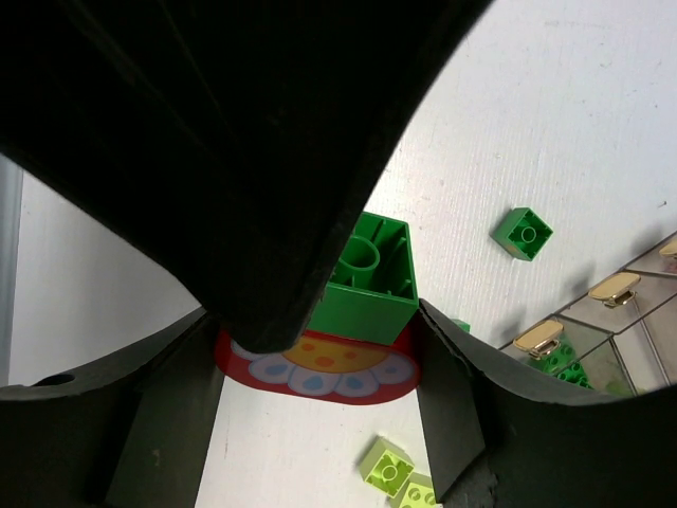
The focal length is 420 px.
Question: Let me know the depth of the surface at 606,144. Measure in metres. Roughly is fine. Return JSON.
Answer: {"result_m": 0.37}

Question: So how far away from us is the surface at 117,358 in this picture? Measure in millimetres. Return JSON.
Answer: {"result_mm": 90}

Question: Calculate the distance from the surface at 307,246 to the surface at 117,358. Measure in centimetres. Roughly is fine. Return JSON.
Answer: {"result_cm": 5}

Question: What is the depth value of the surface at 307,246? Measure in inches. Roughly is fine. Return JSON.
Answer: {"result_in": 3}

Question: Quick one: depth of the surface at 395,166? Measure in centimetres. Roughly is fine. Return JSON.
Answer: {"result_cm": 33}

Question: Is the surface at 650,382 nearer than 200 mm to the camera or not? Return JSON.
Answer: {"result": false}

